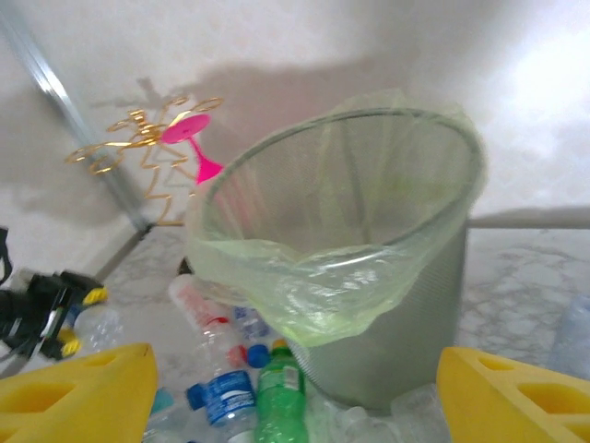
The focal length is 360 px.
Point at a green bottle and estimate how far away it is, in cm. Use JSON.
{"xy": [277, 392], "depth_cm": 42.6}
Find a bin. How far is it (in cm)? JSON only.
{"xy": [368, 258], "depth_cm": 24.3}
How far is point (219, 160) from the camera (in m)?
0.76
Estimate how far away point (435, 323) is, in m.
0.34
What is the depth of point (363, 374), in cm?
36.8
